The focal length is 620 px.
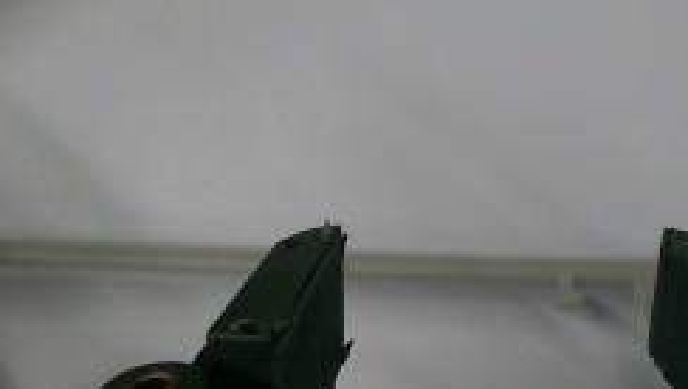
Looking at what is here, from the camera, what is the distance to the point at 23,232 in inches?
10.43

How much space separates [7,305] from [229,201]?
0.293 feet

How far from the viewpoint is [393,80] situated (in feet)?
0.88

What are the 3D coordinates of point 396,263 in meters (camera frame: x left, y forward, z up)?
(-0.019, 0.217, -0.025)

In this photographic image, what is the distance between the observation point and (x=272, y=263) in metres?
0.09

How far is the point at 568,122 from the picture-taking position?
0.772ft

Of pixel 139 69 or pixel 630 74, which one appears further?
pixel 139 69

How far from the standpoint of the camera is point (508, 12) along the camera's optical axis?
0.28 m

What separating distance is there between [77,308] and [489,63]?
0.618 feet

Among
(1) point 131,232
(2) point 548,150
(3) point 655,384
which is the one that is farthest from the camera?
(1) point 131,232

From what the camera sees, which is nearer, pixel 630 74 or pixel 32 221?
pixel 630 74

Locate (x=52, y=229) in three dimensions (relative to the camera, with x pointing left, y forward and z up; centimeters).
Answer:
(11.4, 26.2, -1.4)

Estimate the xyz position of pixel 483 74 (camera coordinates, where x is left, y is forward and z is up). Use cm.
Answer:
(-6.0, 25.8, 5.1)

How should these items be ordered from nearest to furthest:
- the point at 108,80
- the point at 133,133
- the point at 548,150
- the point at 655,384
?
1. the point at 655,384
2. the point at 548,150
3. the point at 133,133
4. the point at 108,80

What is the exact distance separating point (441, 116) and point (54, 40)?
0.20 metres

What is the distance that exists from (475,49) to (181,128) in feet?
0.43

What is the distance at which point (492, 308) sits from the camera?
203 mm

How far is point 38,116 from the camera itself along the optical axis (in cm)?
29.9

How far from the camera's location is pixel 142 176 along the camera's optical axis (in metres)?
0.27

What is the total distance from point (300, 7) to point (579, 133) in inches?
5.84

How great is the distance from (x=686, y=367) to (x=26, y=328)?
22.9 cm

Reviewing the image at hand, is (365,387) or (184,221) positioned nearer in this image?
(365,387)

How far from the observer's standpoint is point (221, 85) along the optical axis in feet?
0.94
